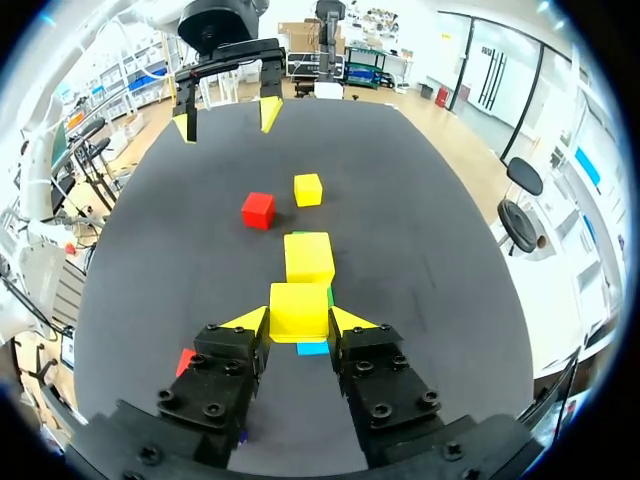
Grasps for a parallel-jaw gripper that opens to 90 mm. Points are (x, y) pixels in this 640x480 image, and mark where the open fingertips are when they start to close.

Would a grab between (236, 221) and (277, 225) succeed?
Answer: Yes

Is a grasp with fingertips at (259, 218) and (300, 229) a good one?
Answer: No

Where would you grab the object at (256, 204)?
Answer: [[236, 217], [278, 226]]

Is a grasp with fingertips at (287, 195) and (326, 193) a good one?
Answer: Yes

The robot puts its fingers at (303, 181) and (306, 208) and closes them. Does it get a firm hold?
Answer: Yes

